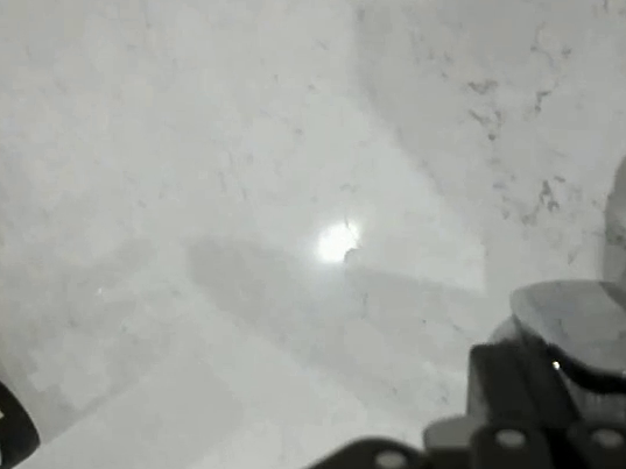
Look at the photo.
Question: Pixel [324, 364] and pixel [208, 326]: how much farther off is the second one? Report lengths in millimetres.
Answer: 67

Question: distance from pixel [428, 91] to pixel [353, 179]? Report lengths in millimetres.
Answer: 57

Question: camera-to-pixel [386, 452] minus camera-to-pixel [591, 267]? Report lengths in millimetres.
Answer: -145

